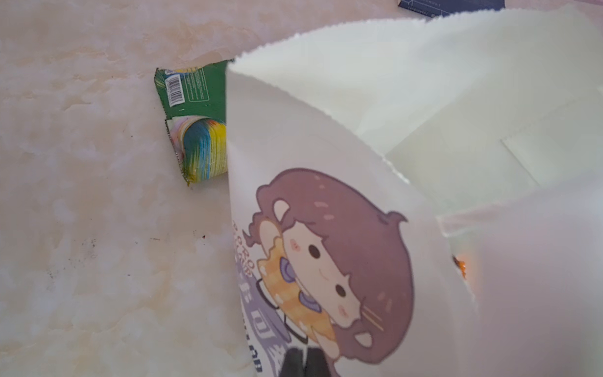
Depth to pixel (x=216, y=12), please. Answer in millimetres. -> 412 millimeters
Compute the depth of pixel (x=148, y=172) in camera coordinates. Answer in millimetres. -> 330 millimeters
does pixel (x=426, y=25) sit closer to the lens than pixel (x=15, y=294) does
(yes/no) -> yes
Tell me if pixel (x=173, y=289) is beyond 500 millimeters from the camera. (yes/no) -> no
Pixel (x=426, y=25) and pixel (x=40, y=296): distance (millimetres)? -> 342 millimeters
what is distance of pixel (x=91, y=282) to the camera
Answer in millimetres. -> 290 millimeters
